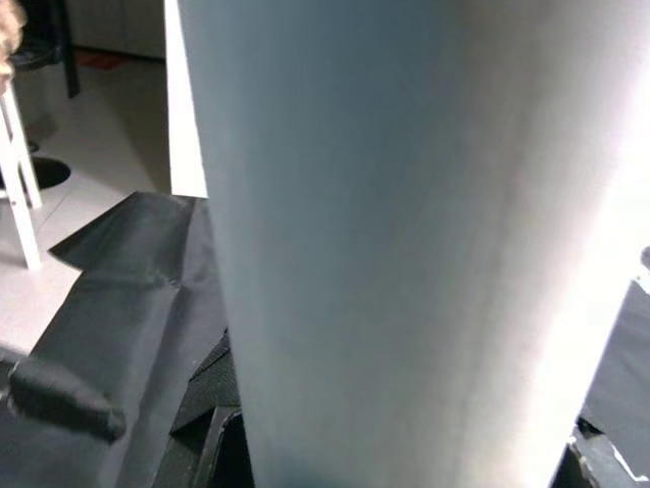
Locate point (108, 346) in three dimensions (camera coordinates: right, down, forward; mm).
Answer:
(-144, 68, 275)

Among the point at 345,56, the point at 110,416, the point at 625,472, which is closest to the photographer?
the point at 345,56

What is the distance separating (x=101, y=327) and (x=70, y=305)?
3.3 cm

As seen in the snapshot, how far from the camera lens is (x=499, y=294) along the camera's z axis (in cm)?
4.3

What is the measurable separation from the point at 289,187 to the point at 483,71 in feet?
0.068

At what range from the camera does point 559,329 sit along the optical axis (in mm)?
47

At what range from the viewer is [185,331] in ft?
0.968

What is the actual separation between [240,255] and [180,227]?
14.53 inches

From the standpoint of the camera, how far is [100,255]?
0.345 m

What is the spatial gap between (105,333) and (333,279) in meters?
0.288

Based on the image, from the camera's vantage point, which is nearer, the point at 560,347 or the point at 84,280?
the point at 560,347

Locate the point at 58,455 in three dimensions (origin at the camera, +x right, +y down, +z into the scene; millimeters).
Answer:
(-136, 108, 211)

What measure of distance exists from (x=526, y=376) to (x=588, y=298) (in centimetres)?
1.1

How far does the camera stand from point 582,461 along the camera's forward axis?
2.41 inches

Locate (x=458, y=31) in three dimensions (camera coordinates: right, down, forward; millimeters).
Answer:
(11, -18, 34)

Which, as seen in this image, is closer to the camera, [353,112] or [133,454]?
[353,112]

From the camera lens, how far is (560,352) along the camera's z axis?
1.93 inches

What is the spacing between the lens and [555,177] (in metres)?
0.038

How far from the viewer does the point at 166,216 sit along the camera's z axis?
407 mm

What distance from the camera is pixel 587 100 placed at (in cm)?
3.6

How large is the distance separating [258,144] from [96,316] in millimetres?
301

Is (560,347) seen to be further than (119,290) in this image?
No

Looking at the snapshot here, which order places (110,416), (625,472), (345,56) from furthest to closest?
(110,416) → (625,472) → (345,56)
